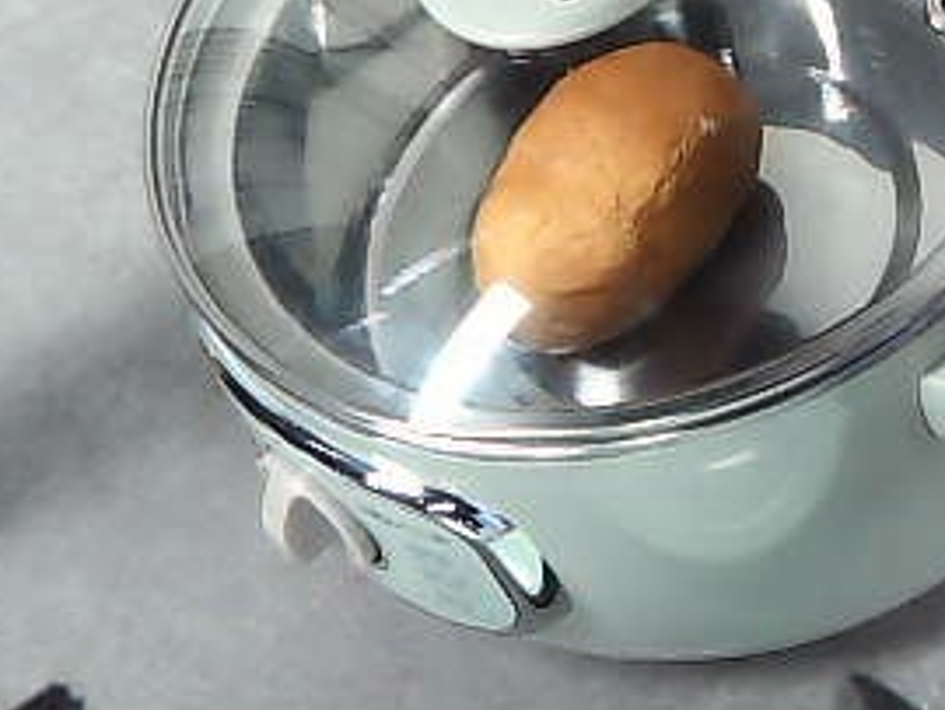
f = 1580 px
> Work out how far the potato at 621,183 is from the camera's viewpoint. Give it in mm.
403 mm
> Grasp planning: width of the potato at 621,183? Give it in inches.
3.2 in
